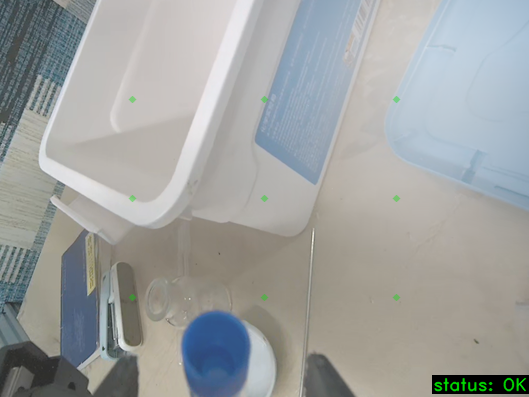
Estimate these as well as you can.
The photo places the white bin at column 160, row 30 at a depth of 37.5 cm.
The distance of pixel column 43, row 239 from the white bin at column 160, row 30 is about 56.2 cm.
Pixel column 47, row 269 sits 60.9 cm from the camera.
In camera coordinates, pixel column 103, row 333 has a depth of 42.2 cm.
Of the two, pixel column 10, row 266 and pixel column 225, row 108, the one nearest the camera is pixel column 225, row 108.
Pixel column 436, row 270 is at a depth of 26.7 cm.
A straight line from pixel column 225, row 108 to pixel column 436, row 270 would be 18.2 cm long.
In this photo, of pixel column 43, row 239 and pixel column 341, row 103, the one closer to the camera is pixel column 341, row 103.
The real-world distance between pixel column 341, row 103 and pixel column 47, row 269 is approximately 58.1 cm.
